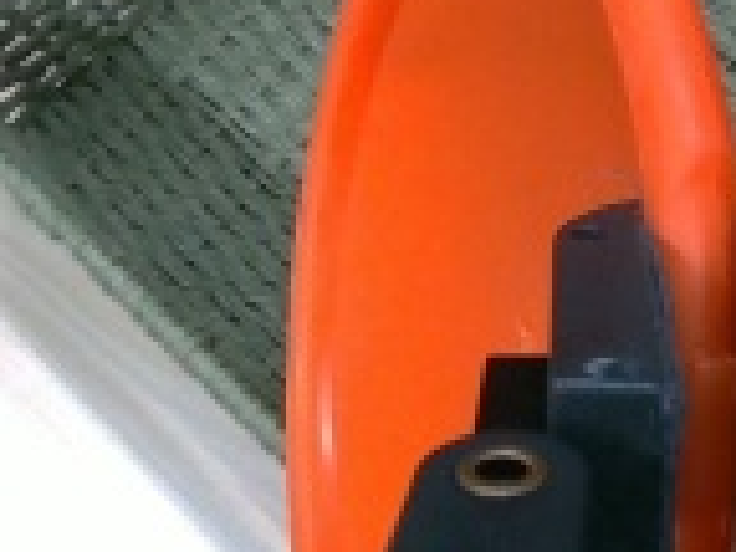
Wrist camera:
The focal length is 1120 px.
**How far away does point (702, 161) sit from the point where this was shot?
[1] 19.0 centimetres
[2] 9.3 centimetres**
2

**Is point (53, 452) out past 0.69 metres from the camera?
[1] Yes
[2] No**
2

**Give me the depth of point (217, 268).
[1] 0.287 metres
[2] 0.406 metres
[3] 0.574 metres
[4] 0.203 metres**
2

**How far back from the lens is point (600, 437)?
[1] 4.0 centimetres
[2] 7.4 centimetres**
2

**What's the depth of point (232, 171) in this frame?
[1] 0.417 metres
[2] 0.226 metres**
1

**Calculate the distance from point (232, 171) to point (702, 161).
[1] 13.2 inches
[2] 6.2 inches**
1

